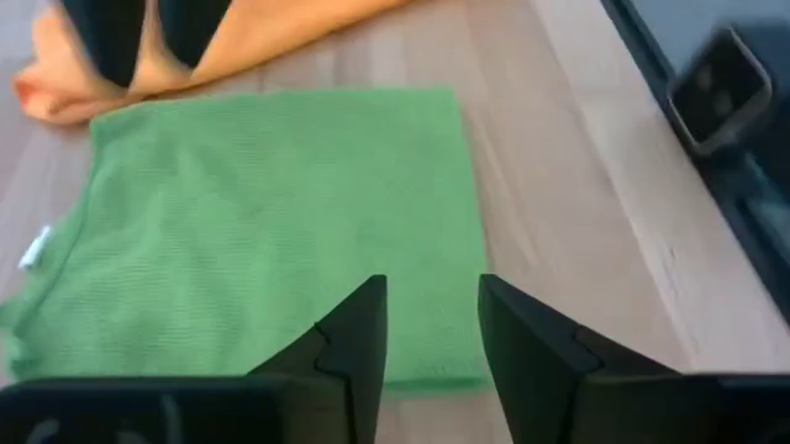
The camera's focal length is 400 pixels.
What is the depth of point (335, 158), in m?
0.22
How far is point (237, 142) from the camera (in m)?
0.22
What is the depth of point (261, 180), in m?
0.21
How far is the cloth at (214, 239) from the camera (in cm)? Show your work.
Real size ≈ 22.1 cm
Edges: (49, 239), (482, 239)
Size in the image = 482 - 49 = 433 px
Depth = focal length × real size / size in the image = 400 × 22.1 / 433 = 20.4 cm
